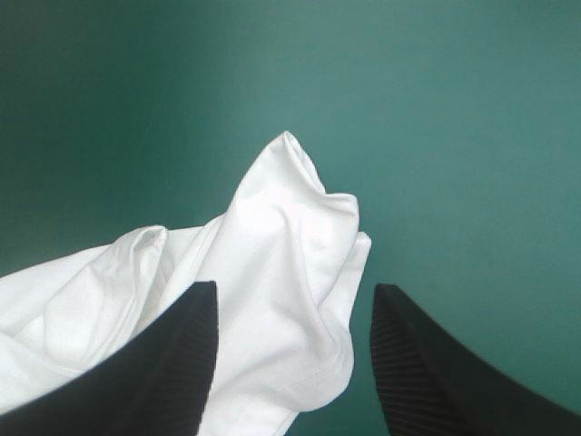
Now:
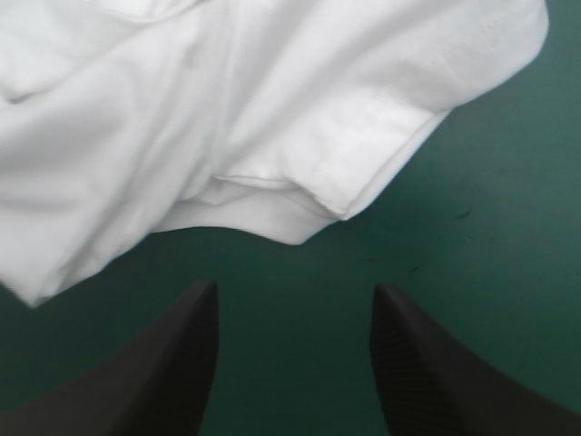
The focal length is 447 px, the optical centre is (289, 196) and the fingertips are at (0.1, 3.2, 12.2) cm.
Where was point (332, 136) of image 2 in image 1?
[223, 430]
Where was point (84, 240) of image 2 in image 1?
out of view
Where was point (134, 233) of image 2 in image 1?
out of view
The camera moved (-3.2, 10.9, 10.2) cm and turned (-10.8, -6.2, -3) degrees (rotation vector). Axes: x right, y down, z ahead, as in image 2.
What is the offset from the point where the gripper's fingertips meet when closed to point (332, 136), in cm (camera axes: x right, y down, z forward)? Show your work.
Match in image 1: (223, 430)
Lens distortion: small
Corrected for the turn = (223, 430) rotated by (10.8, 6.2, 3) degrees = (266, 327)
Shift in y = 327 - 136 = 191 px
Pixels from centre = 327 - 196 = 131 px
Depth = (focal length * move down - pixels from centre * move ahead) / shift = (447 * 10.9 - 131 * 10.2) / 191 = (4872.3 - 1336.2) / 191 = 3536.1 / 191 = 18.5 cm
Right of the camera = (x - centre x) * depth / focal length = (332 - 289) * 18.5 / 447 = 1.8 cm
Down from the camera = (y - centre y) * depth / focal length = (136 - 196) * 18.5 / 447 = -2.5 cm
From the fingertips = (right, down, depth) - fingertips = (1.8, -2.5, 18.5) - (0.1, 3.2, 12.2) = (1.7, -5.7, 6.3) cm
Between the fingers? no
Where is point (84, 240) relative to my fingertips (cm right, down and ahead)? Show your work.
Match in image 1: out of view, so can't triangulate
Depth ≈ 19.7 cm
Right of the camera = (x - centre x) * depth / focal length = (84 - 289) * 19.7 / 447 = -9.0 cm
Down from the camera = (y - centre y) * depth / focal length = (240 - 196) * 19.7 / 447 = 1.9 cm
From the fingertips = (right, down, depth) - fingertips = (-9.0, 1.9, 19.7) - (0.1, 3.2, 12.2) = (-9.1, -1.3, 7.5) cm
Between the fingers? no
